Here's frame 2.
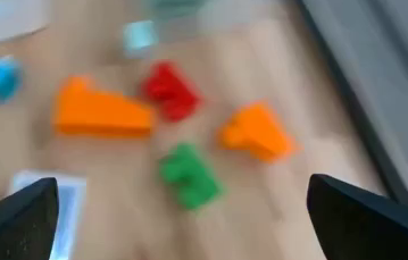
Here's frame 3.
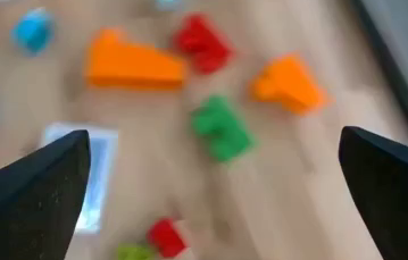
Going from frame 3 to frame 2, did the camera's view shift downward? no
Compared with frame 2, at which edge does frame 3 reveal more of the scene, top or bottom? bottom
